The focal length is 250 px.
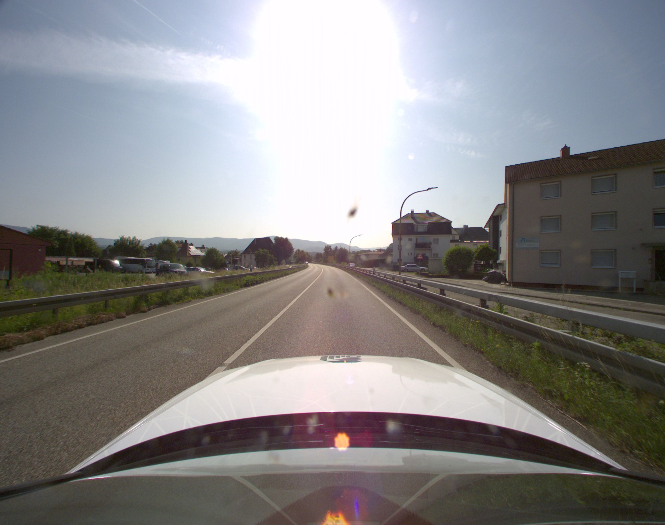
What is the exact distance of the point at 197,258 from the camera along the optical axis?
75225 mm

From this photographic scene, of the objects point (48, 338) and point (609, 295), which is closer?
point (48, 338)

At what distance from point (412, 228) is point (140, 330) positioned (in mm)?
54363

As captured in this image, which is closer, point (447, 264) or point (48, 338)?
point (48, 338)

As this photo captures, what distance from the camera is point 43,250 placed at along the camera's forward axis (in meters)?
22.2

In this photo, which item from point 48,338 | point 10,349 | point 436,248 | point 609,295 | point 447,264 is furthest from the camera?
point 436,248

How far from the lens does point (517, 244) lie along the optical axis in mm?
20383

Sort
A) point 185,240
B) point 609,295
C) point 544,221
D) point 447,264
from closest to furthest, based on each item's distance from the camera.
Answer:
1. point 609,295
2. point 544,221
3. point 447,264
4. point 185,240

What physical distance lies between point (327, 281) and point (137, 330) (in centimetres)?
1506

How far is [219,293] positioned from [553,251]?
23826 mm

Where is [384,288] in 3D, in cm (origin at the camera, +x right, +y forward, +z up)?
(236, 1239, -136)

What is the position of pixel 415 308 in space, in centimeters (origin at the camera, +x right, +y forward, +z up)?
(237, 751, -142)

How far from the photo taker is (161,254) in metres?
58.7

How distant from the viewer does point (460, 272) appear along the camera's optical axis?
32.5 meters

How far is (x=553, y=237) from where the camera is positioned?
19166 mm

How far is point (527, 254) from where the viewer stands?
2003 centimetres

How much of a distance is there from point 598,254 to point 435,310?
1939cm

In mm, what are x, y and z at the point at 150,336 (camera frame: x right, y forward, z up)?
(-4088, 5455, -1632)

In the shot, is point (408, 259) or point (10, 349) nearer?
point (10, 349)

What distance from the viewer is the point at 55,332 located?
18.6 feet

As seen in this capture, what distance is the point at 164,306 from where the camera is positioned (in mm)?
9158

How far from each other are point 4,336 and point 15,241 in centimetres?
2529

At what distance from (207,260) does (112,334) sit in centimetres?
7377
